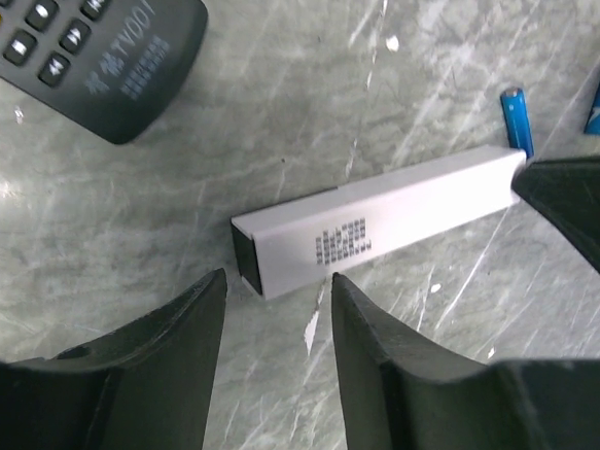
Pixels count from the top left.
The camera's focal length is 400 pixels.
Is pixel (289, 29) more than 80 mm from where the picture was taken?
Yep.
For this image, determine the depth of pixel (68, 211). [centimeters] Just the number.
13.3
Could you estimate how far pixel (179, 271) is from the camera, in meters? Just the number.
0.159
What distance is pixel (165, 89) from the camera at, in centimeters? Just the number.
11.2
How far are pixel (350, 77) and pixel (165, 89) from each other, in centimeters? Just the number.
8.5
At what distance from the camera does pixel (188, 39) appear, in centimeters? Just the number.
11.1
